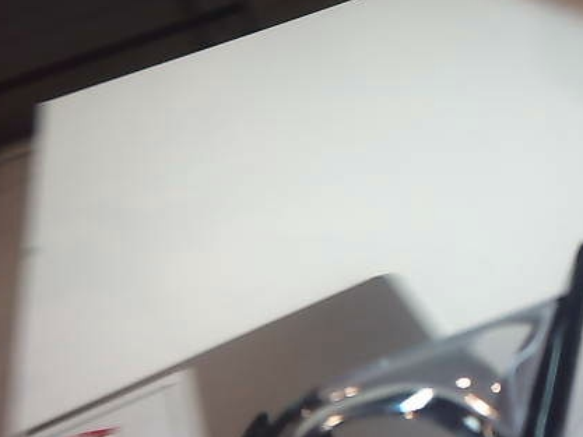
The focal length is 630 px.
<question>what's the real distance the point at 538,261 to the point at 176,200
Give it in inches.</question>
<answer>12.6</answer>
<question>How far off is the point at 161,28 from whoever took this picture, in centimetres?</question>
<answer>228.2</answer>
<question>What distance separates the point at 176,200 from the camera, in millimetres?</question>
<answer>572</answer>
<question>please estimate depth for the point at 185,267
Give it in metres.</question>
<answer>0.484</answer>
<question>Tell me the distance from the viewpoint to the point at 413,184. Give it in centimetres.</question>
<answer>48.9</answer>
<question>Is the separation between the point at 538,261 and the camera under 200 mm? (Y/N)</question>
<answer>N</answer>
